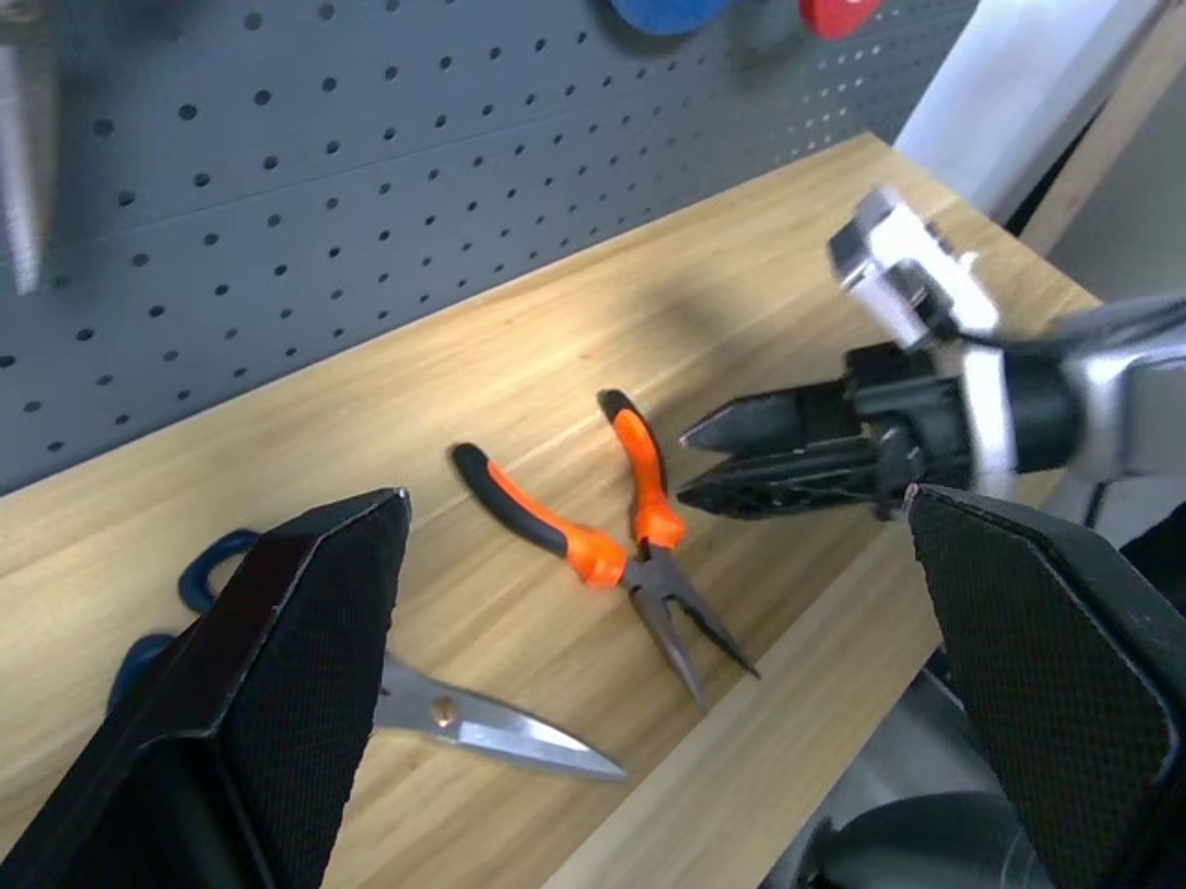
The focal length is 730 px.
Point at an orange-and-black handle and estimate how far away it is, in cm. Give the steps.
Position in the image: (590, 550)
Edge pixels: (453, 458), (621, 576)
Size in the image = √((621 - 453)² + (576 - 458)²) = 205 px
Physical size ≈ 9.2 cm
Distance = focal length · physical size / size in the image = 730 · 9.2 / 205 = 32.8 cm
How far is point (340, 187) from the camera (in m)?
0.289
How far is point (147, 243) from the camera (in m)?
0.250
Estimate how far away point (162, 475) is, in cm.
30.2
